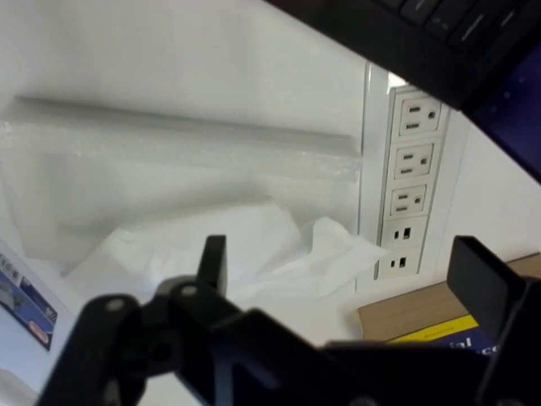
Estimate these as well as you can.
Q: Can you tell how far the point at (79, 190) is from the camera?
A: 27.4 cm.
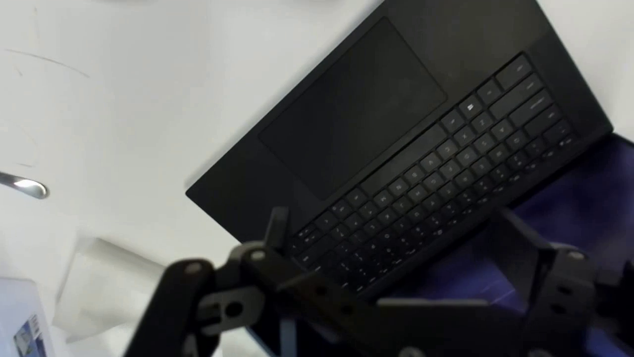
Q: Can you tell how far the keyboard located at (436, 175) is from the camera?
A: 35.4 cm.
